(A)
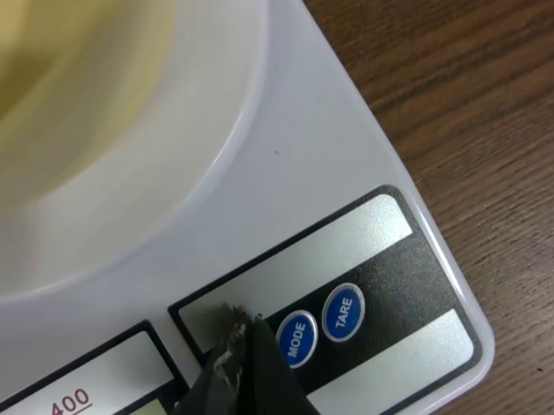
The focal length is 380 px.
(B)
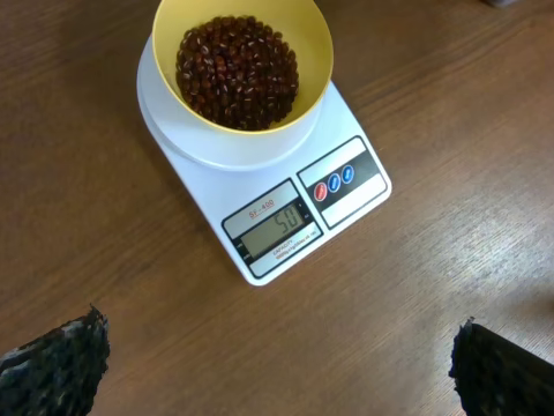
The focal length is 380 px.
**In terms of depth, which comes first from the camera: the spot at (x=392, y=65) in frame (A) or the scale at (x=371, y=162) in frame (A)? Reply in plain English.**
Closer: the scale at (x=371, y=162) in frame (A)

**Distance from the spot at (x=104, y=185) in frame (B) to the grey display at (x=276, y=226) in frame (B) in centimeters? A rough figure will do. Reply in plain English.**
About 14 centimeters apart.

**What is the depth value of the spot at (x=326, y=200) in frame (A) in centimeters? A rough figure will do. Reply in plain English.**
I'd say 10 centimeters.

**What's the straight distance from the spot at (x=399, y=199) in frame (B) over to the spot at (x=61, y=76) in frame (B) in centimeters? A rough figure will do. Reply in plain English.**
Best guess: 31 centimeters.

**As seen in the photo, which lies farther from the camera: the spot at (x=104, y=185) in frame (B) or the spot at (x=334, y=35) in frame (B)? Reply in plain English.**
The spot at (x=334, y=35) in frame (B) is the farther one.

